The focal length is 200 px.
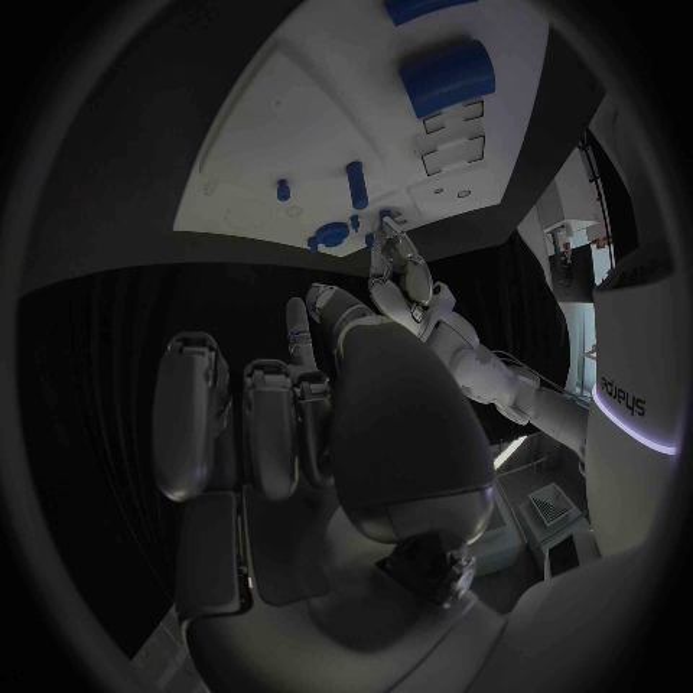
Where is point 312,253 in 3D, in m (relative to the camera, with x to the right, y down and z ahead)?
(-0.067, -0.171, 0.428)

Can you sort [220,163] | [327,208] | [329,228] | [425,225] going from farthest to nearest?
[425,225], [329,228], [327,208], [220,163]

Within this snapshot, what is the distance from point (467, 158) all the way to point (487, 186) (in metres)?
0.12

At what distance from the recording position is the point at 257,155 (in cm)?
12.1

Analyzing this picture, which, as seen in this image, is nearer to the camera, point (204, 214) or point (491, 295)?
point (204, 214)

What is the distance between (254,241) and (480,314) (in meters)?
1.23

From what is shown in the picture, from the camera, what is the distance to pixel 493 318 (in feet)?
3.26

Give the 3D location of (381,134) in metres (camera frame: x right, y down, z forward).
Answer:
(0.038, -0.159, 0.140)

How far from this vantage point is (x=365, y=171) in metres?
0.17

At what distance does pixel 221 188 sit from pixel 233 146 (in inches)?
2.66

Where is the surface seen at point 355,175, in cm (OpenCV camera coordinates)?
(1.4, -13.2, 16.0)

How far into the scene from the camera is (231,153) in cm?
10.9

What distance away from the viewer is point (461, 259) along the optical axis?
100.4cm

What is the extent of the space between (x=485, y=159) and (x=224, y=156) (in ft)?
0.92

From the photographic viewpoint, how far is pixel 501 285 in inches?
37.99

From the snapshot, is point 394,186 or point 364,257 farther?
point 364,257

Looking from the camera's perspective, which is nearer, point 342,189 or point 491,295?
point 342,189

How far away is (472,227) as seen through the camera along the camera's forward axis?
0.39m

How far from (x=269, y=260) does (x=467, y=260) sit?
1.13 m

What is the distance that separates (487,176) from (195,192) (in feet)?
1.19

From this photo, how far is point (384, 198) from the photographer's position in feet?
0.82

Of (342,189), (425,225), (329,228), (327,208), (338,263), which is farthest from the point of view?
(338,263)

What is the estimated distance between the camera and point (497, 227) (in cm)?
39.0
